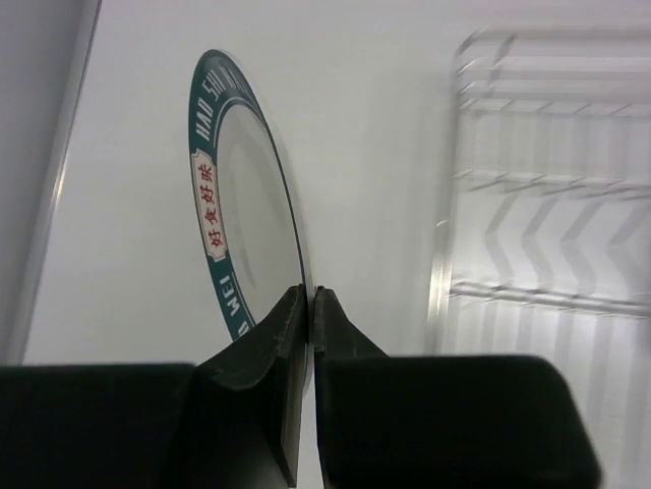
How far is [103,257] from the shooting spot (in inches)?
17.51

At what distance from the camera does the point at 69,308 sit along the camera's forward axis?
450mm

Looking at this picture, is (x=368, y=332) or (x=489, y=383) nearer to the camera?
(x=489, y=383)

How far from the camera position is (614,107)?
0.356 metres

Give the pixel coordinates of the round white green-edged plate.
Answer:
[243, 224]

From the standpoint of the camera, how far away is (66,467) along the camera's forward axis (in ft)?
0.095

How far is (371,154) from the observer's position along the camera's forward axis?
1.297 feet

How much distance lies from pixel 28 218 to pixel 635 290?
2.076 ft

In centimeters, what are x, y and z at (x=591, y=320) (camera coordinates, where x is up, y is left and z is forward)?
(-6.7, -23.5, 35.3)

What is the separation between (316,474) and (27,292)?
386 millimetres

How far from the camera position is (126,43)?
0.450 metres

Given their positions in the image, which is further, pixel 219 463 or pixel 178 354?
pixel 178 354

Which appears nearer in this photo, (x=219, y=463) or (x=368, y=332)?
(x=219, y=463)

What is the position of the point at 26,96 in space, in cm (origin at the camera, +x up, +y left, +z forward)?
(17.4, 35.4, 46.2)

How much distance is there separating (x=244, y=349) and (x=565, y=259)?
35.8cm

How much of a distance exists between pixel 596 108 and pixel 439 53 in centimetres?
15.2

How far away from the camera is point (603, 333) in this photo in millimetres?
351

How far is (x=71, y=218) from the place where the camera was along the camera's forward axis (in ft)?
1.492
